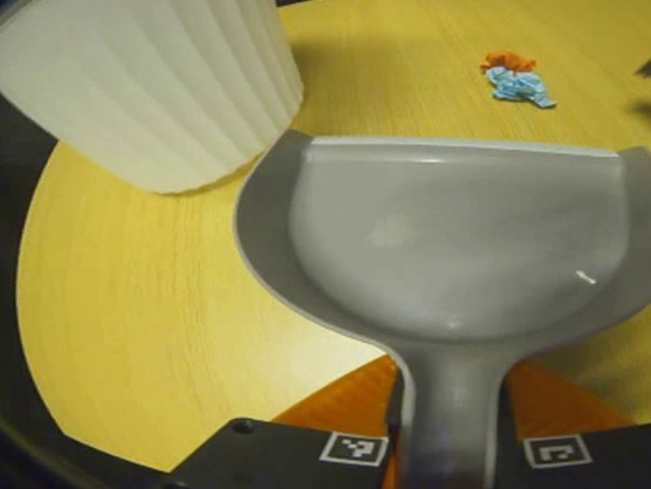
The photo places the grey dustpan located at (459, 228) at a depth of 17 cm.
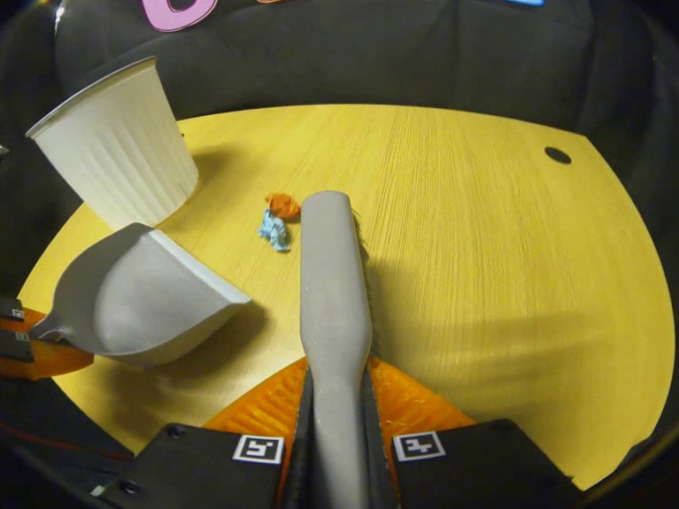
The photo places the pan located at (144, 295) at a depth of 26 cm.
